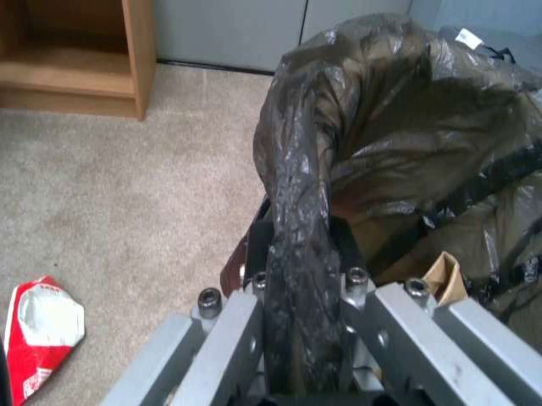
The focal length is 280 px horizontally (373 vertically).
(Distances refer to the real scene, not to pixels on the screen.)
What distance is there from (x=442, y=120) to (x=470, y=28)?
1.02 m

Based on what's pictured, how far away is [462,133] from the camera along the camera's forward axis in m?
0.19

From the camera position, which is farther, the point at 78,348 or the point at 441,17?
the point at 441,17

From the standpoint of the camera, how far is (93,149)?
0.78m

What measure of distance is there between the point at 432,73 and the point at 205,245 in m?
0.58

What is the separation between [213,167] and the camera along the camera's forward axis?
32.65 inches

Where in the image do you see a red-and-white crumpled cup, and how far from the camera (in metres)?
(40,330), 0.463 metres

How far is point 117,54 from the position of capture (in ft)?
3.17

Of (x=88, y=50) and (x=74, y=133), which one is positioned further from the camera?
(x=88, y=50)

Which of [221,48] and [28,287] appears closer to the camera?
[28,287]

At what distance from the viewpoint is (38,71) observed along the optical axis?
0.83 m

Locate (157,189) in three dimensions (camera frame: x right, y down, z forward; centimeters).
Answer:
(-30.8, -3.4, 74.2)

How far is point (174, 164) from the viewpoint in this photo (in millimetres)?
809

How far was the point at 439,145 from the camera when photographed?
194 mm

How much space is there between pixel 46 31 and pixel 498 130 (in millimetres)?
1285

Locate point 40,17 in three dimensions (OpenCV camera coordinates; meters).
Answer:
(-0.805, -0.490, 0.950)

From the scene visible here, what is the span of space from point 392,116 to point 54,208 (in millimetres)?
761

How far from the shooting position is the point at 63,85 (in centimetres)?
81.4
